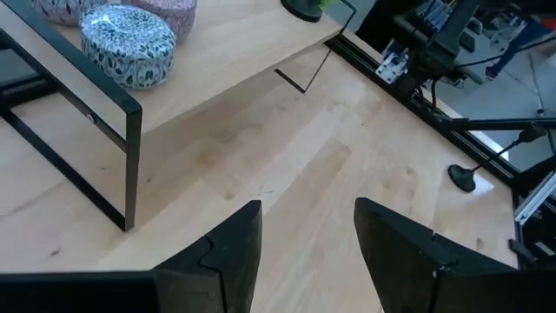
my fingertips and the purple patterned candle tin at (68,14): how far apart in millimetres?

about 241 mm

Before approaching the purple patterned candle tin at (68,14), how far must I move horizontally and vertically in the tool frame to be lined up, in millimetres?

174 mm left and 87 mm up

